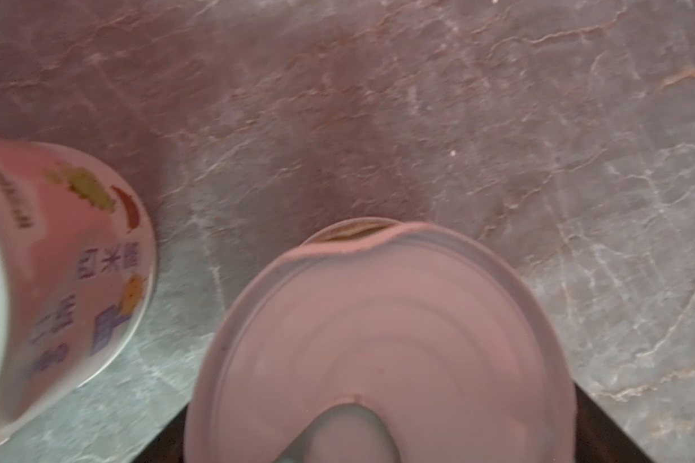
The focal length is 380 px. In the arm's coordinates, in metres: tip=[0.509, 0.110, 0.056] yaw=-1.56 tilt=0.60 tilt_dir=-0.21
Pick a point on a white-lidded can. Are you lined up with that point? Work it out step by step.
White-lidded can: at (3, 239)
Where the gripper would land if lowered straight down: (371, 348)
Error right in the image ≈ -0.074 m
Error up in the image ≈ 0.037 m
Image right, in the arm's axes = (cos(yaw), sin(yaw)) = (cos(-1.56), sin(-1.56)) = (0.011, -1.000)
Image up, in the arm's axes = (-sin(yaw), cos(yaw)) = (1.000, 0.011)
Move = error right × image right + error up × image up = -0.074 × (0.011, -1.000) + 0.037 × (1.000, 0.011) = (0.036, 0.074) m
Target = tip + move = (0.509, 0.110) + (0.036, 0.074) = (0.545, 0.184) m
Distance to move = √(0.036² + 0.074²) = 0.082 m
Lined up (within 0.02 m)? 0.082 ≥ 0.02, so no
